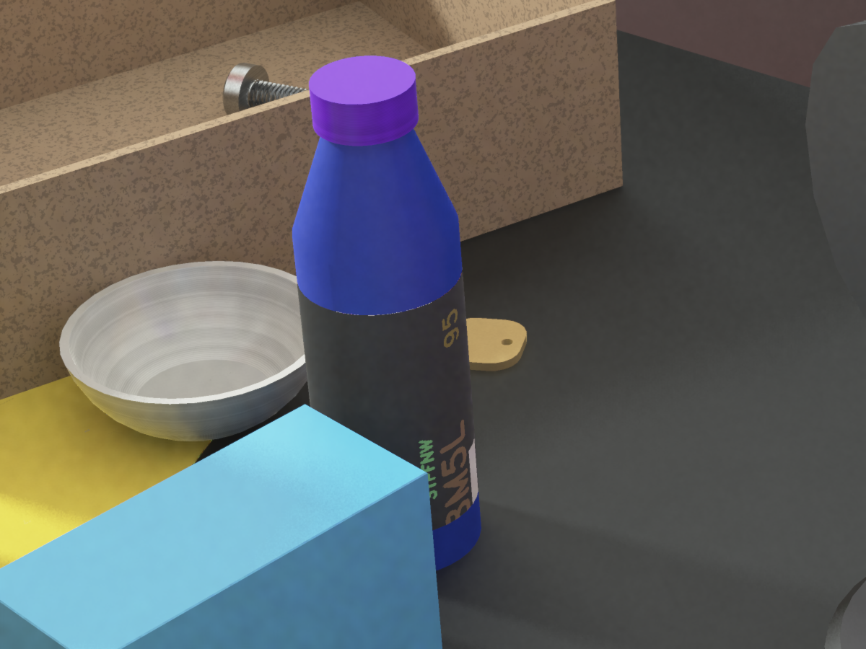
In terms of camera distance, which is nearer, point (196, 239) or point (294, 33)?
point (196, 239)

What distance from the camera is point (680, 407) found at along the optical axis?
951 mm

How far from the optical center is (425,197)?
0.830m

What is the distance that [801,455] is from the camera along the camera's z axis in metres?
0.923

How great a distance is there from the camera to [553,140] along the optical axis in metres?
1.054

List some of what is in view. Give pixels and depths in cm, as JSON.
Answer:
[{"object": "bottle", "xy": [387, 289], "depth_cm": 83.0}]

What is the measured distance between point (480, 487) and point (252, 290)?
11.9 centimetres

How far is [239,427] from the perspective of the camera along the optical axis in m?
0.937

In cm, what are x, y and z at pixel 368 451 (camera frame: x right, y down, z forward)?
(-1.8, 3.5, 81.5)

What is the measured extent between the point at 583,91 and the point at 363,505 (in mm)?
298

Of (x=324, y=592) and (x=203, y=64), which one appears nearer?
(x=324, y=592)

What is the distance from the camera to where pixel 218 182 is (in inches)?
38.92

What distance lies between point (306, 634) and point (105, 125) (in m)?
0.395

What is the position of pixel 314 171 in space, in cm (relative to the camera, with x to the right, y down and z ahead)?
(-3.4, -4.3, 83.2)

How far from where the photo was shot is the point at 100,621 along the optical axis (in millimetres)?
757

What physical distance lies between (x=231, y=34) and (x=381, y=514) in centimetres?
44.1

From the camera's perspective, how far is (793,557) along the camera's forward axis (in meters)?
0.877

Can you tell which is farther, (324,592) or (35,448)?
(35,448)
